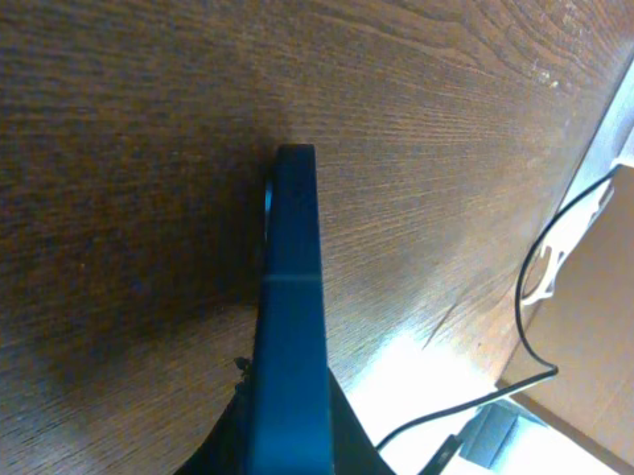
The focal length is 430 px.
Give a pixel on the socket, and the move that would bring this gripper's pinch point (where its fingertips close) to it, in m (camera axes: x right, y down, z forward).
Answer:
(630,111), offset (0.296, -0.151, 0.312)

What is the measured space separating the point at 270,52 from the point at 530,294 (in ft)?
1.773

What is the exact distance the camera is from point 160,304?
0.087m

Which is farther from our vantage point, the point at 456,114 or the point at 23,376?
the point at 456,114

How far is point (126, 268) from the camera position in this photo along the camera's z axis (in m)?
0.077

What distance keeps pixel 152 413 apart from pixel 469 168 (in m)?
0.160

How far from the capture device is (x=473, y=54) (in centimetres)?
15.0

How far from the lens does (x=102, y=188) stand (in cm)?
6.7

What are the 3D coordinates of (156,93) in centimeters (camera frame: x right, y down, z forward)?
(-2.6, -2.3, 6.8)

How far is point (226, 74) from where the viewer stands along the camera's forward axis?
7.7 centimetres

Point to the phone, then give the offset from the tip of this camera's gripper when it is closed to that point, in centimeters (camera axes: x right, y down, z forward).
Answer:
(291, 304), offset (0.1, -2.4, -3.0)

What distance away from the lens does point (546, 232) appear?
0.440m

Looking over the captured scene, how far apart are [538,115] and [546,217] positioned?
0.203m

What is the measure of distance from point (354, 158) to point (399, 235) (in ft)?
0.182

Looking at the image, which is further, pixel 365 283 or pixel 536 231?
pixel 536 231

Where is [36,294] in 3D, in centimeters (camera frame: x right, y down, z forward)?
(-4.5, 0.9, 6.6)

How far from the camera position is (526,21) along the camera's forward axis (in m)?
0.172

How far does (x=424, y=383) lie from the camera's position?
1.043 feet

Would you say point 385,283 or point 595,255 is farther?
point 595,255
